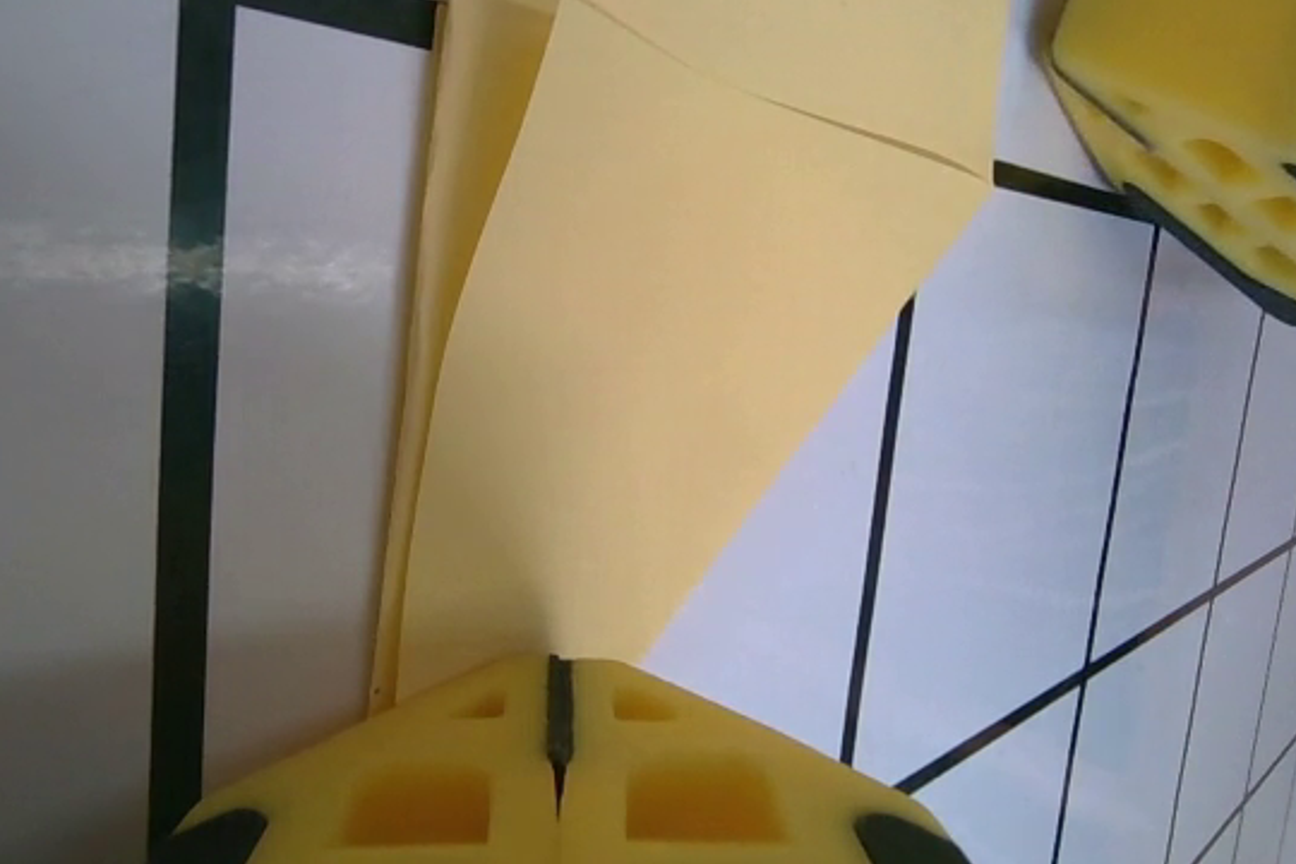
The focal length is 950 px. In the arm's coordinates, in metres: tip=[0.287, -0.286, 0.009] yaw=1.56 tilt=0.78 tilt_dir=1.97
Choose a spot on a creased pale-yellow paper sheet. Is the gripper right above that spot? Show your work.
Creased pale-yellow paper sheet: pixel (728, 1)
Going straight down, the gripper lands at: (538, 694)
Offset right in the image ≈ 0.025 m
Offset up in the image ≈ 0.069 m
Image right, in the arm's axes = (cos(yaw), sin(yaw)) = (cos(1.56), sin(1.56)) = (0.011, 1.000)
Image up, in the arm's axes = (-sin(yaw), cos(yaw)) = (-1.000, 0.011)
Move = offset right × image right + offset up × image up = 0.025 × (0.011, 1.000) + 0.069 × (-1.000, 0.011) = (-0.069, 0.026) m
Goal = tip + move = (0.287, -0.286) + (-0.069, 0.026) = (0.218, -0.260) m
Length of the move = √((-0.069)² + 0.026²) = 0.074 m
Lined up (within 0.02 m)? 0.074 ≥ 0.02, so no
